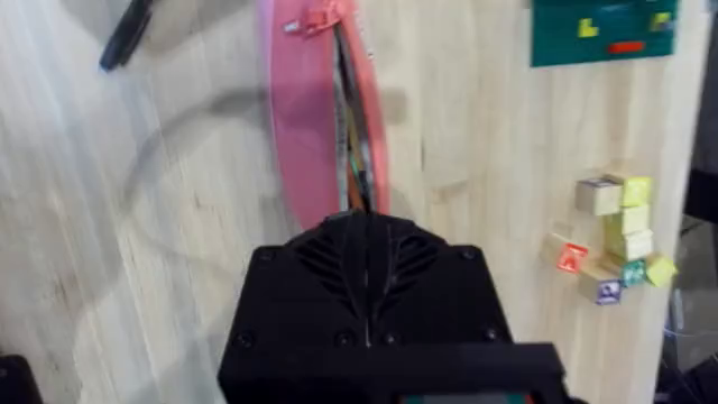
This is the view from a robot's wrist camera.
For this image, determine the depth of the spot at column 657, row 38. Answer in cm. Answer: Approximately 41.2cm.
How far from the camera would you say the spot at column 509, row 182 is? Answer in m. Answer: Approximately 0.423m.
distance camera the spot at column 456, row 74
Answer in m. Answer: Approximately 0.382m.
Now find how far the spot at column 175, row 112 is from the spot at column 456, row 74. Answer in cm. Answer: Approximately 24.9cm.
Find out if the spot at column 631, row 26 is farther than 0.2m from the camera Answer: Yep.
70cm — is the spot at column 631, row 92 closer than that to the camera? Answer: Yep.
